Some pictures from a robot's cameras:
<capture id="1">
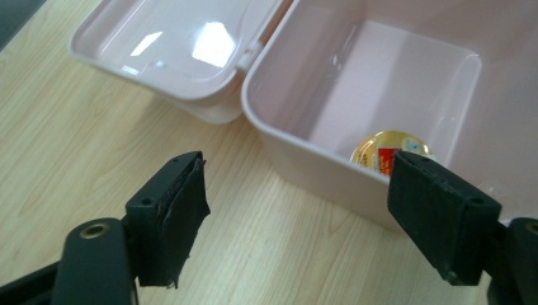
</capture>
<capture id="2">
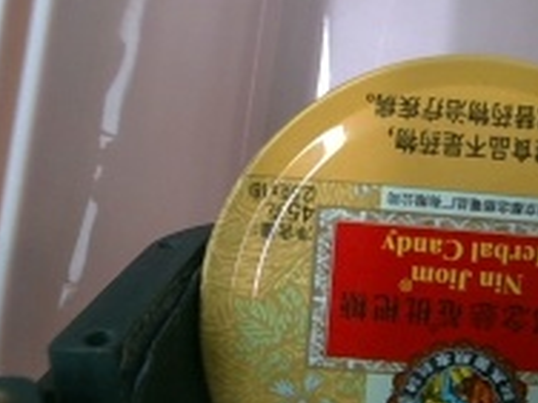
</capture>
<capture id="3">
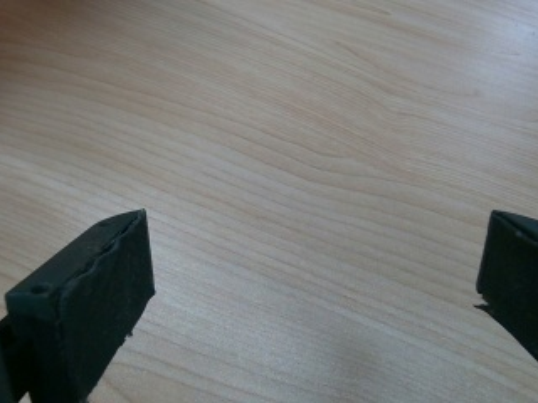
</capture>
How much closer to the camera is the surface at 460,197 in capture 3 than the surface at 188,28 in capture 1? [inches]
1.1 in
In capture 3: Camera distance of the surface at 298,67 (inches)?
~9.0 in
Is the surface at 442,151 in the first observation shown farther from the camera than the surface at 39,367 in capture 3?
yes
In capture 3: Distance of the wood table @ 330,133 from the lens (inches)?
~8.0 in
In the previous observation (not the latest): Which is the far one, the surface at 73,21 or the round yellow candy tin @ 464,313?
the surface at 73,21
